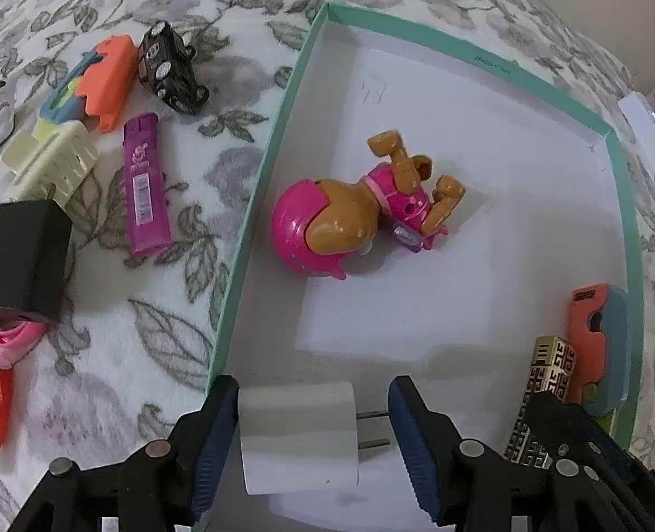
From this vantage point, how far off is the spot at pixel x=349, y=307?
15.0 centimeters.

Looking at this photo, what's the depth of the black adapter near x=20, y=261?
9.9 centimeters.

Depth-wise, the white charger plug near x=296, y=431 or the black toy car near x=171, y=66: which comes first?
The white charger plug.

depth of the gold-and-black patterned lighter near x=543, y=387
13.8 centimeters.

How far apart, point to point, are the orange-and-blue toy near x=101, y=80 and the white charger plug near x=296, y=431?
20.8 centimeters.

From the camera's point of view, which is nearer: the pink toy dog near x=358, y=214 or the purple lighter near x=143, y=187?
The pink toy dog.

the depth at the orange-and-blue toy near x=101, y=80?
14.5 centimeters.

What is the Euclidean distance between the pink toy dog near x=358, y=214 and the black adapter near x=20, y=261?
13.9 centimeters.

